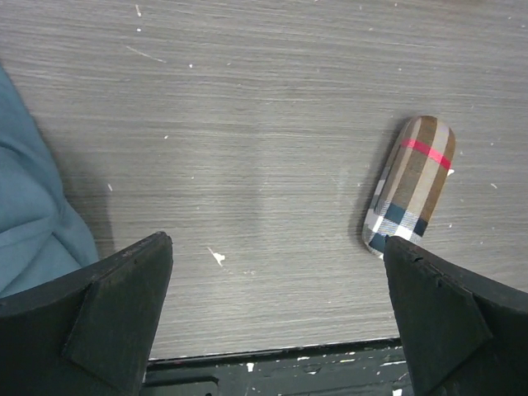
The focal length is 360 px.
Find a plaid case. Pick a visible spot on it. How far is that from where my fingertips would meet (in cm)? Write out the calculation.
Where the fingertips would meet: pixel (276, 243), depth ≈ 14.9 cm
Plaid case: pixel (415, 171), depth ≈ 35.9 cm
Forward = object depth - fingertip depth = 35.9 - 14.9 = 21.0 cm
Right of the fingertips ≈ 13.6 cm
Down from the fingertips ≈ -4.7 cm
Total distance = √(forward² + right² + down²) = √(21.0² + 13.6² + (-4.7)²) = 25.5 cm
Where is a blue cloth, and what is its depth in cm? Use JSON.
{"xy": [11, 234], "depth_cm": 23.7}
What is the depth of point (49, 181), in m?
0.27
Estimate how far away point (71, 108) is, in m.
0.32
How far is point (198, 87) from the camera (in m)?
0.35
